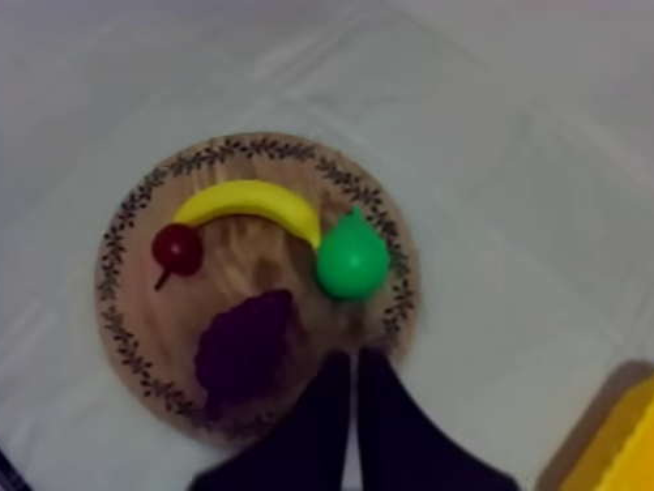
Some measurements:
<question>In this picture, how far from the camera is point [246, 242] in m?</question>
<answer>0.477 m</answer>
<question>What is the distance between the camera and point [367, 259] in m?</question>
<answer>0.418 m</answer>
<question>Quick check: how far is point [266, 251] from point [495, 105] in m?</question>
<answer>0.313 m</answer>
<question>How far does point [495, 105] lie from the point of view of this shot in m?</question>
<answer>0.554 m</answer>
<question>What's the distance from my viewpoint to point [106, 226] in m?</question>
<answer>0.479 m</answer>
